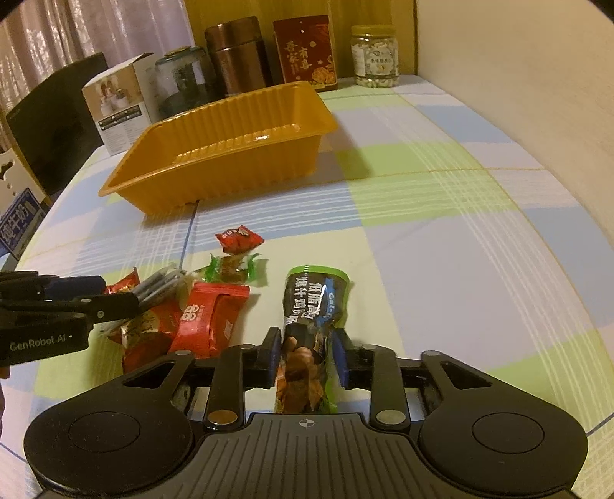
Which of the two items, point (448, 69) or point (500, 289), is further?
point (448, 69)

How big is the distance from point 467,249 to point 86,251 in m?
0.432

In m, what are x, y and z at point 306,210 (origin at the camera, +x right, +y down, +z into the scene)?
(0.000, -0.053, 0.273)

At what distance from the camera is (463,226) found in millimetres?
233

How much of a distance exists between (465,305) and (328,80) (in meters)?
0.510

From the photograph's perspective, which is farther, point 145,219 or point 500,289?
point 145,219

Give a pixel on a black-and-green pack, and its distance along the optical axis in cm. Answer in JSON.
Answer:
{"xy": [311, 303], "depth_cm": 15.4}

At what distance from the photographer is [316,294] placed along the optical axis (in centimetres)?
15.8

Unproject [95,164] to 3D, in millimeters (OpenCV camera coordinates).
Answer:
(-477, -229, 489)

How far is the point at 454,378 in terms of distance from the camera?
74 millimetres

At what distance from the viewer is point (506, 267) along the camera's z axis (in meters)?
0.197

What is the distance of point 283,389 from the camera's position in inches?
4.91

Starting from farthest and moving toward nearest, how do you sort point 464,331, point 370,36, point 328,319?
point 370,36
point 464,331
point 328,319

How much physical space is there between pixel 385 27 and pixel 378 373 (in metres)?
0.621

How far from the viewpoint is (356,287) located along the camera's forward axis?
20.9 cm

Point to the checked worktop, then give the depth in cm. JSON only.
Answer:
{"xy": [440, 237], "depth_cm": 22.8}

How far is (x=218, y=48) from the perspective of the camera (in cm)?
40.9

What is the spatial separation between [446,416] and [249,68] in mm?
589

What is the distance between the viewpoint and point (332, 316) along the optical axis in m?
0.153
